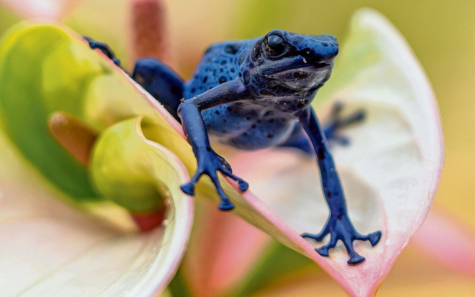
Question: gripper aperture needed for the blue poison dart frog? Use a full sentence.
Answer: The width across the blue poison dart frog works out to 29 millimetres.

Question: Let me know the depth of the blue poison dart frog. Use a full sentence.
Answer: The blue poison dart frog has a depth from the camera of 99 millimetres.

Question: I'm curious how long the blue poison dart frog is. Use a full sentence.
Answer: The true length of the blue poison dart frog, not its pixel size, is 50 millimetres.

